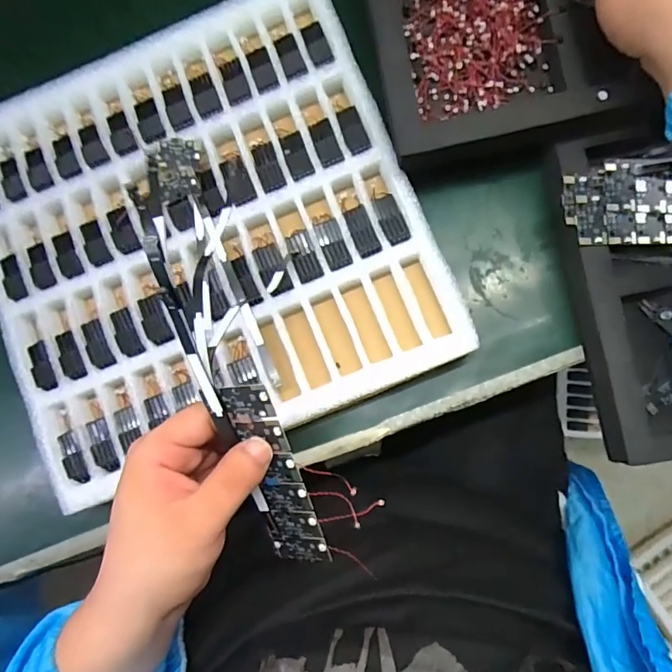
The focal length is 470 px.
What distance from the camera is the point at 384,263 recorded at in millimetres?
363

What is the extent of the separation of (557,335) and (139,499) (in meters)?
0.32

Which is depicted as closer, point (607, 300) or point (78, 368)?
point (607, 300)

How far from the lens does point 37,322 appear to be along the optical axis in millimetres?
384

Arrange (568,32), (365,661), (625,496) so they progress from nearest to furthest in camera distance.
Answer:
(365,661) → (568,32) → (625,496)

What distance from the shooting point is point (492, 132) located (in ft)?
1.11

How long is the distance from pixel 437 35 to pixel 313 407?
0.29 m

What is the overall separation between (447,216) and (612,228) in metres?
0.12

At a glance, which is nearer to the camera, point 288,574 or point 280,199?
point 288,574

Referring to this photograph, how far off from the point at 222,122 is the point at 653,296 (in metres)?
0.37

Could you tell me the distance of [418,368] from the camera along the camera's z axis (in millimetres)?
343

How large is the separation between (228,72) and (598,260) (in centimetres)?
33.1

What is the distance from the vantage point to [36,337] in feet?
1.29

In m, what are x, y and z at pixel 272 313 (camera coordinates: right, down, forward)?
(-0.049, -0.017, 0.364)

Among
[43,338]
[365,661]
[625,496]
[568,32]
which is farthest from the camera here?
[625,496]

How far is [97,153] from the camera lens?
410 mm

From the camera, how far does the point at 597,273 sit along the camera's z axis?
0.34 metres

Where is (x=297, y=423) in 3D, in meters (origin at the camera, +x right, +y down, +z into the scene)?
(-0.029, 0.066, 0.347)

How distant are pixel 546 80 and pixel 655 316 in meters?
0.19

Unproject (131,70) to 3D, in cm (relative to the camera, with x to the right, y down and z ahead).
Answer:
(-17.3, -22.3, 41.5)

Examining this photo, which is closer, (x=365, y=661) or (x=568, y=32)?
(x=365, y=661)

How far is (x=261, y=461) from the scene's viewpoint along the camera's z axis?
241mm

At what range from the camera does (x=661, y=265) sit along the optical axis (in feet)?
1.18
